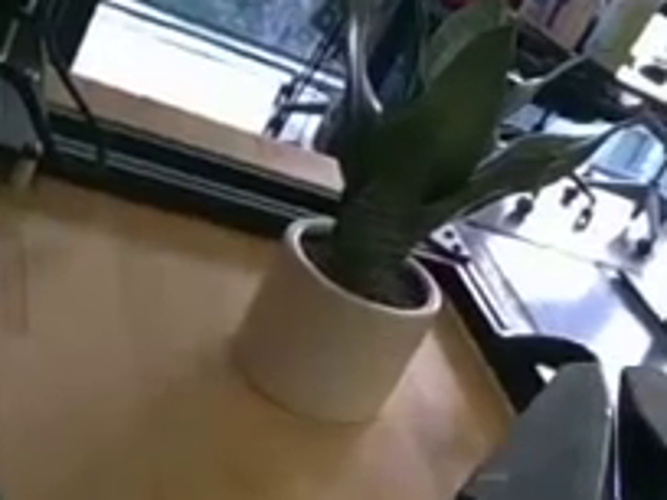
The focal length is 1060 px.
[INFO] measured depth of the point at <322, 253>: 61.0 centimetres
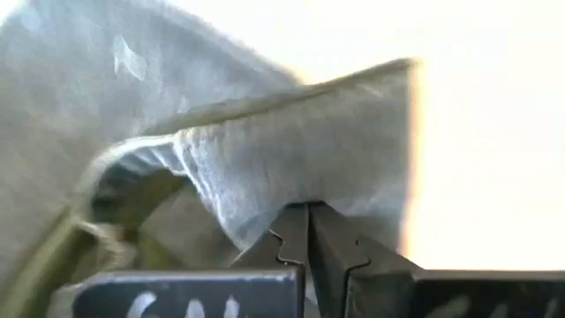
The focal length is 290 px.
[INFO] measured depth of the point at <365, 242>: 6.9 centimetres
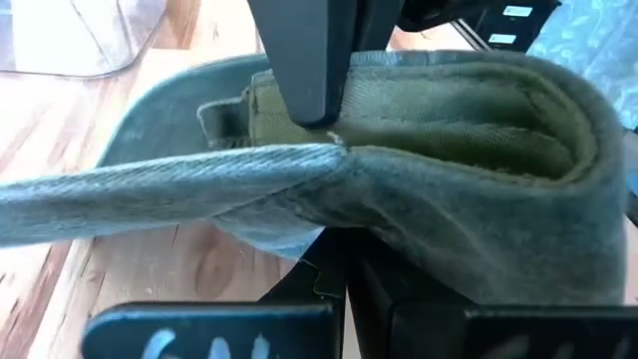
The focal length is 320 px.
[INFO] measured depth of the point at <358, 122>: 8.5 centimetres
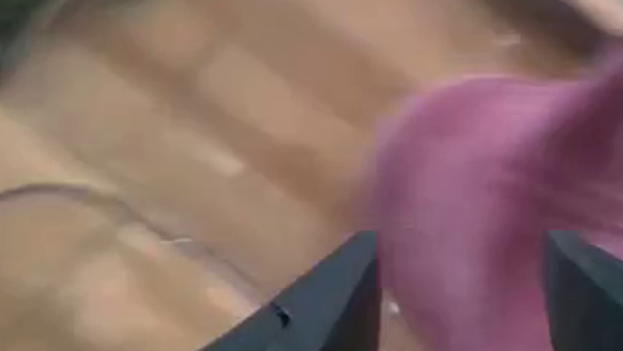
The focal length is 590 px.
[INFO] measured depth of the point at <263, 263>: 28.9 centimetres
